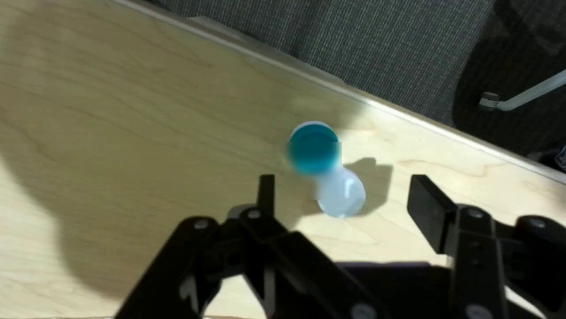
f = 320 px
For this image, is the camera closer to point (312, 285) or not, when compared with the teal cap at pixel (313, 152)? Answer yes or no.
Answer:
yes
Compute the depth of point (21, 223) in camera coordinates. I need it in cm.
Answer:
roughly 22.4 cm
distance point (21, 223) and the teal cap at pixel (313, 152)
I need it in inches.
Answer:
roughly 8.2 in
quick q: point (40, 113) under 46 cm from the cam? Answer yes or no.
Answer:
yes
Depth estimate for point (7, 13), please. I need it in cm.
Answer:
roughly 16.9 cm
